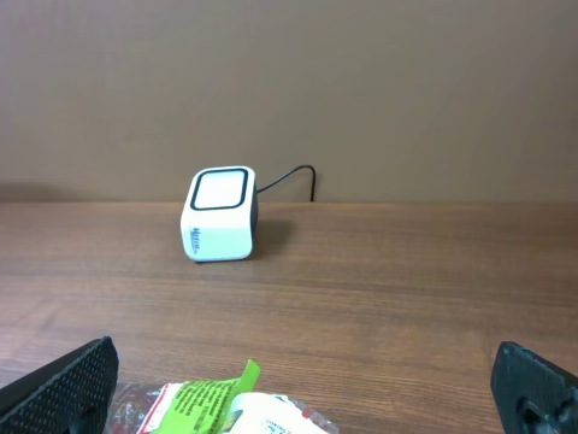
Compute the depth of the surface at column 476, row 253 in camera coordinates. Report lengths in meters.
Roughly 0.46 meters
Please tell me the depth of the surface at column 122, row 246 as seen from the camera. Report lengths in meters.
Roughly 0.57 meters
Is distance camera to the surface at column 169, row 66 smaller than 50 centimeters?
No
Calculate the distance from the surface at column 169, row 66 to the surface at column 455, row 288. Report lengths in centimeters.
Roughly 51 centimeters
